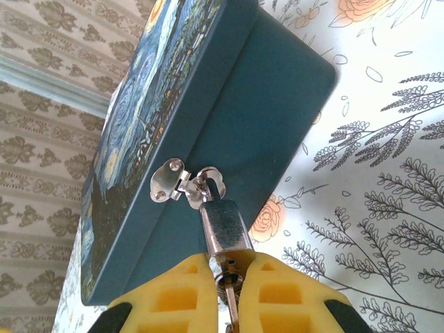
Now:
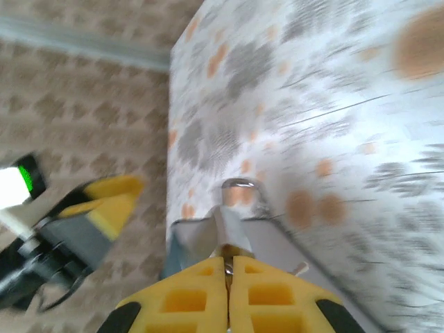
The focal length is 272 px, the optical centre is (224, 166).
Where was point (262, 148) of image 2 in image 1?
hidden
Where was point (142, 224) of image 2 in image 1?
[28, 296]
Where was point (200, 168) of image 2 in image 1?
hidden
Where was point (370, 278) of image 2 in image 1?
hidden
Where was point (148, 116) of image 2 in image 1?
[71, 160]
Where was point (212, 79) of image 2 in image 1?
hidden
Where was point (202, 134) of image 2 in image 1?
hidden
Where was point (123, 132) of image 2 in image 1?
[33, 174]
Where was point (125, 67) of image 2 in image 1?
[57, 105]
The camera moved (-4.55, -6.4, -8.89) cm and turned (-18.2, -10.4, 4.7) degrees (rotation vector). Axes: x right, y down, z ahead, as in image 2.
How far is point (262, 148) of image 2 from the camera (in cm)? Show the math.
Same point in image 1: hidden, so can't triangulate
Depth by eye: about 34.3 cm
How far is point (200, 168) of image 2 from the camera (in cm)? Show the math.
Same point in image 1: hidden, so can't triangulate
Depth by eye: about 52.7 cm
